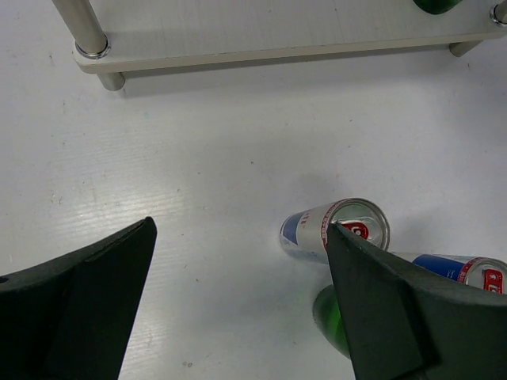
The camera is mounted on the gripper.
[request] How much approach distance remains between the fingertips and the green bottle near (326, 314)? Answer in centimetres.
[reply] 2.0 centimetres
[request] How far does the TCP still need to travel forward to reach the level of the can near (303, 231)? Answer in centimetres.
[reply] 6.1 centimetres
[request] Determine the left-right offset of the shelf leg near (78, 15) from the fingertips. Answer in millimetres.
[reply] left by 129 millimetres
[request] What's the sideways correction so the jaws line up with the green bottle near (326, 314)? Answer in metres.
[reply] right by 0.079 metres
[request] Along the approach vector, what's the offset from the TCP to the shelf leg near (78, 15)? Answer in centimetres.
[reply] 16.9 centimetres
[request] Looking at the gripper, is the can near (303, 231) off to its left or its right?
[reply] right
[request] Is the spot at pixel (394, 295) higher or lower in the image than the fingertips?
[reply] lower
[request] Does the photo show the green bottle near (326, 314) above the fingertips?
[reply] no
